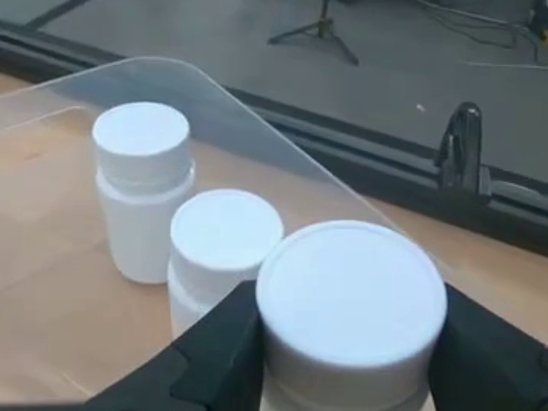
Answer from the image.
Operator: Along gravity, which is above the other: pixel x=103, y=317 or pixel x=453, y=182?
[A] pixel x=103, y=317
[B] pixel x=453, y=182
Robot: B
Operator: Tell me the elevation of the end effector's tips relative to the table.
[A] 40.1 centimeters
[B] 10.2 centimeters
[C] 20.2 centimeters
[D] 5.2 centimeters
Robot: B
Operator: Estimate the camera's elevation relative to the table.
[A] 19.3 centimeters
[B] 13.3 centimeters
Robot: A
